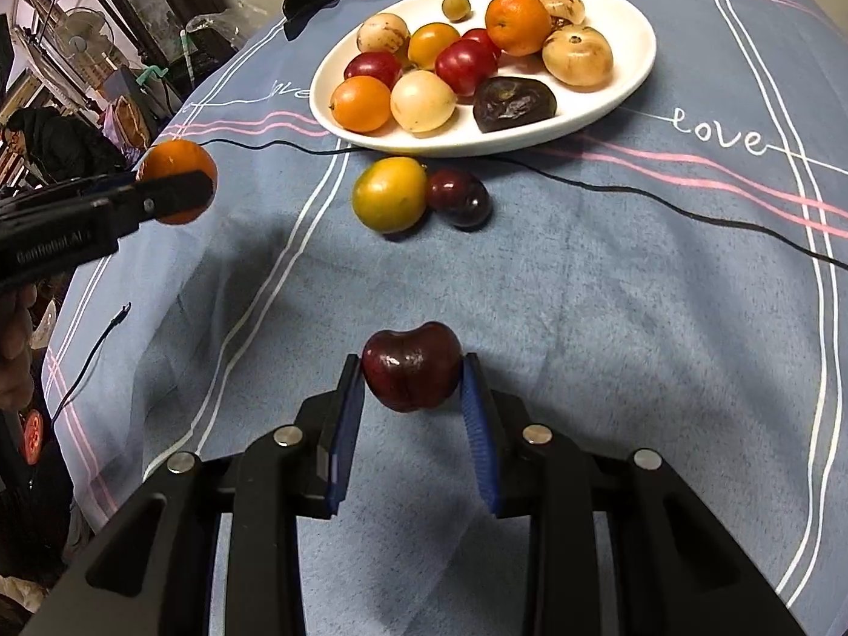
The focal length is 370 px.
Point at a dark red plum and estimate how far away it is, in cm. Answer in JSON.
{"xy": [412, 366], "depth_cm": 10.6}
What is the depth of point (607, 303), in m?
0.141
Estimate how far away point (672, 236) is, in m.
0.140
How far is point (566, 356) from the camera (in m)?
0.138
